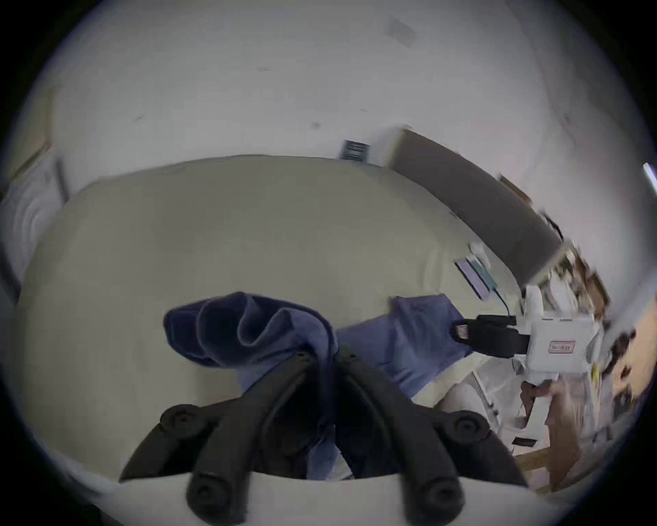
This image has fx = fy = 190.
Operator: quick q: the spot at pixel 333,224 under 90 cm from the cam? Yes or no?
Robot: yes
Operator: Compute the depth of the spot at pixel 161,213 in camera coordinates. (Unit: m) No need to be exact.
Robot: 0.41 m
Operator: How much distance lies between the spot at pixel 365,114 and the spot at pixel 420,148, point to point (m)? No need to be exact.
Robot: 0.39 m
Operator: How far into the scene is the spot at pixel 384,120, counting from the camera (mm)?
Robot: 1014 mm
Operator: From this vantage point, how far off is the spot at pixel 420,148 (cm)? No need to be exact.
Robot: 95 cm
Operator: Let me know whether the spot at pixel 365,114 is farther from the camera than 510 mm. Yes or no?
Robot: yes
